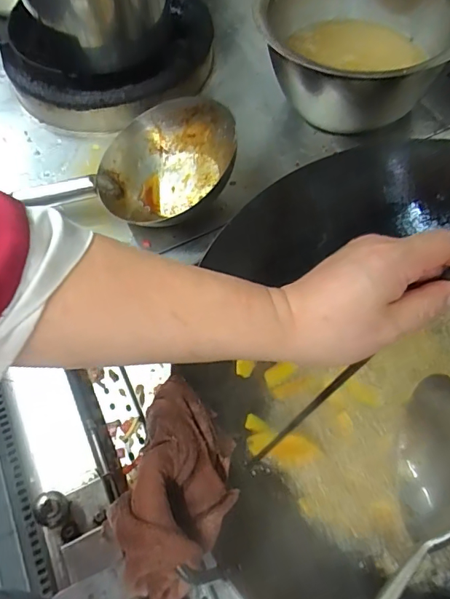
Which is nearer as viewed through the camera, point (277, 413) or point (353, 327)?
point (353, 327)

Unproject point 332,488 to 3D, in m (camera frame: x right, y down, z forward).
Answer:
(0.102, 0.178, 0.452)

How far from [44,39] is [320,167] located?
529 mm

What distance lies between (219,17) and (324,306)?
86.4 cm

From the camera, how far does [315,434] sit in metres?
0.464

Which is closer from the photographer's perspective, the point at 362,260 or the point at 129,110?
the point at 362,260

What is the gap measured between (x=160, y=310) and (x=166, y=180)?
0.452 metres

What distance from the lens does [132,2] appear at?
85.8 centimetres

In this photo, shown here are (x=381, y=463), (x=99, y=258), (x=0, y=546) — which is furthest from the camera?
(x=0, y=546)

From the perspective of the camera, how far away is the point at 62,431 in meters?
1.286

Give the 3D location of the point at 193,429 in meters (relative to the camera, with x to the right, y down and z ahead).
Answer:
(-0.025, 0.105, 0.385)

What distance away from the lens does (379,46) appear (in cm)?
76.1

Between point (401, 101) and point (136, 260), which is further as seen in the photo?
point (401, 101)

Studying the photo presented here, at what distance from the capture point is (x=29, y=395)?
1.262m

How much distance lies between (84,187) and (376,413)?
470 mm

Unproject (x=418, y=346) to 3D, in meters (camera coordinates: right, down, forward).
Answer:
(0.212, 0.051, 0.517)

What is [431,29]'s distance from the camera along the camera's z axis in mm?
717

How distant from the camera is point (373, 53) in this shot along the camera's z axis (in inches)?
30.07

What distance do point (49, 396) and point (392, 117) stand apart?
107.9cm

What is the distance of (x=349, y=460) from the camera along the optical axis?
1.526 ft

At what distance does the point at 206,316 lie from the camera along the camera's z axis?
29.0 cm

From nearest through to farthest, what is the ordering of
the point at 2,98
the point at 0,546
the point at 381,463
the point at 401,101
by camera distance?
the point at 381,463
the point at 401,101
the point at 2,98
the point at 0,546

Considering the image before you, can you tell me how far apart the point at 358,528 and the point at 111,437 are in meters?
0.294
